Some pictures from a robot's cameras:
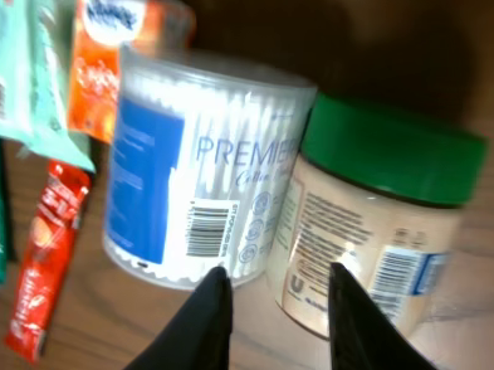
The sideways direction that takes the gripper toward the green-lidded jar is right.
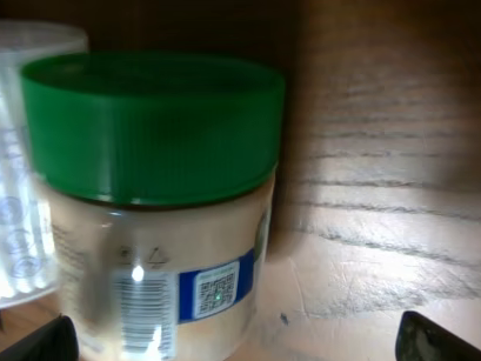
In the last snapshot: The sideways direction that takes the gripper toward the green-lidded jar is left.
